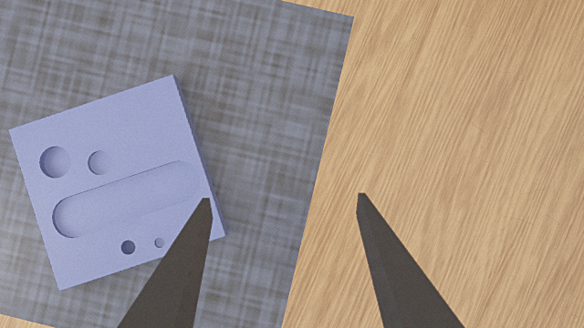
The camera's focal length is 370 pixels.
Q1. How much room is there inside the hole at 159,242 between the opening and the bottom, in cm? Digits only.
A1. 0.3

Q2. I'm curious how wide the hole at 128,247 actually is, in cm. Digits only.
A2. 1.2

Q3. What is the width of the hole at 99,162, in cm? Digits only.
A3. 2.0

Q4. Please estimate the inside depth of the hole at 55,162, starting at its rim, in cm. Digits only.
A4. 0.5

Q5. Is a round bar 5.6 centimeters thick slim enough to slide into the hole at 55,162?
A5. no

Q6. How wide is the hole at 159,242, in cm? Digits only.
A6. 0.8

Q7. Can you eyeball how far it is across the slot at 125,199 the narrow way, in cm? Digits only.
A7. 3.4

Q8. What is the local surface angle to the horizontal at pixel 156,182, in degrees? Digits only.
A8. 0

